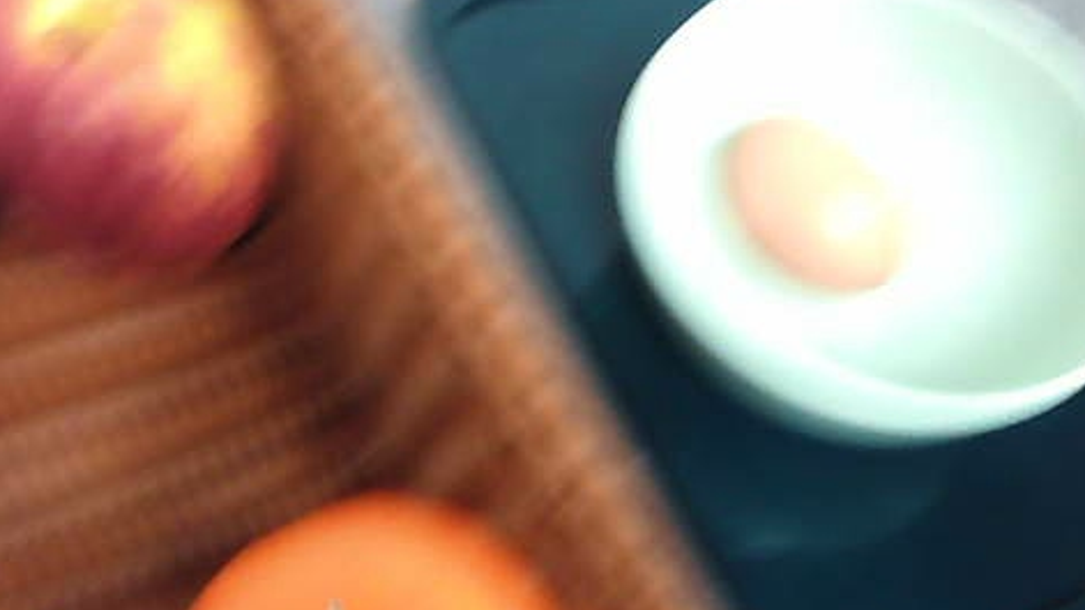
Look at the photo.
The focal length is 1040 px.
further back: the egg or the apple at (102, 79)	The egg.
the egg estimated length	6.3 cm.
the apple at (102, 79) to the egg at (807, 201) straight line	19.5 cm.
